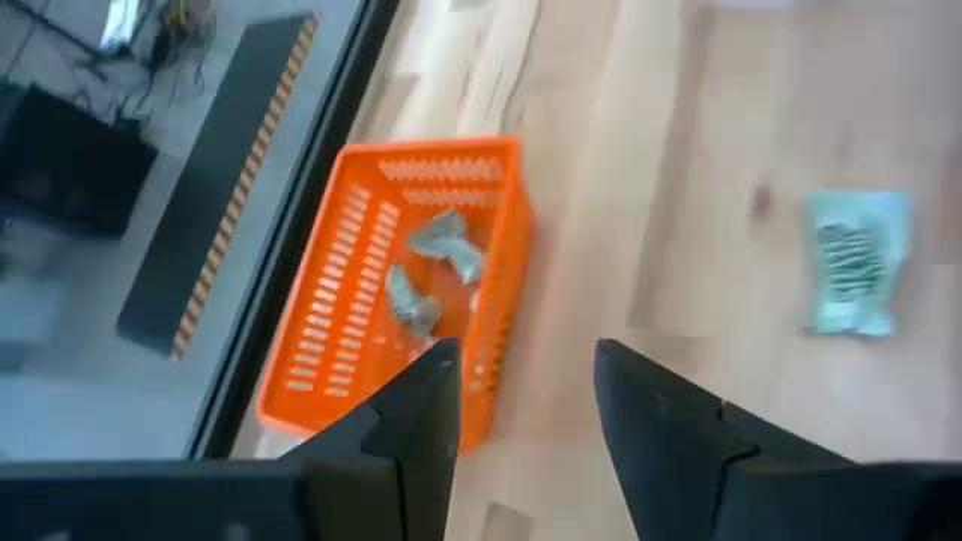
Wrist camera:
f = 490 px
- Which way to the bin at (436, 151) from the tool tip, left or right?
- Left
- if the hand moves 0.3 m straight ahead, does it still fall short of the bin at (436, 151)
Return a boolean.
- False
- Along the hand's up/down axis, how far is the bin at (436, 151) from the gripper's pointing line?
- Up: 0.031 m
